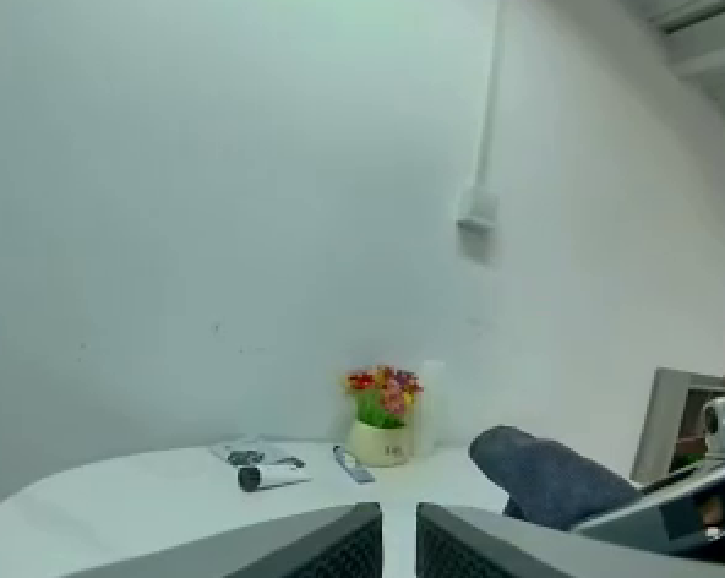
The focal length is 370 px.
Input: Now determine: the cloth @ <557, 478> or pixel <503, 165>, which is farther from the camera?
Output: Pixel <503, 165>.
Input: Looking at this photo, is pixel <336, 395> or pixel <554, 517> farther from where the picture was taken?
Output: Pixel <336, 395>.
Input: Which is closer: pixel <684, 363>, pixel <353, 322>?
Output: Pixel <353, 322>.
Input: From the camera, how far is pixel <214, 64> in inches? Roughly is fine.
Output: 27 inches.
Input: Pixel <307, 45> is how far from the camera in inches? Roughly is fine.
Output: 29 inches.
